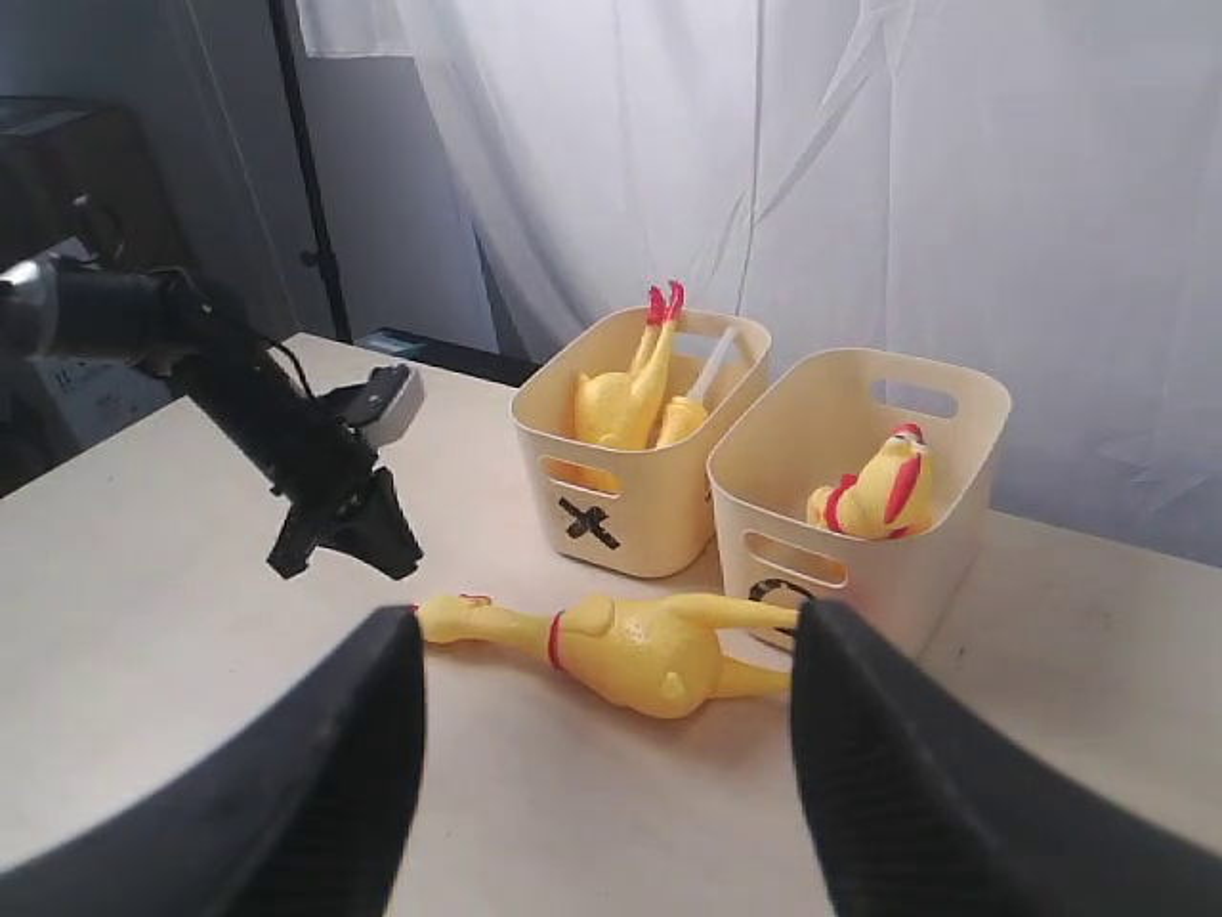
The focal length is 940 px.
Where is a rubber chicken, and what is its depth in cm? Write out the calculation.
Position in the image: (652, 658)
Endpoints: (607, 598), (607, 700)
Apparent size = 700 - 598 = 102 px
Physical size: about 7.0 cm
Distance from the camera = focal length * physical size / apparent size = 940 * 7.0 / 102 = 64.5 cm
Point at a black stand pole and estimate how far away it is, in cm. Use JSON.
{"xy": [319, 258], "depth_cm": 137.9}
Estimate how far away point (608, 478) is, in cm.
78.2
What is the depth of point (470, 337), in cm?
159.7
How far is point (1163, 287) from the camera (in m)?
0.795
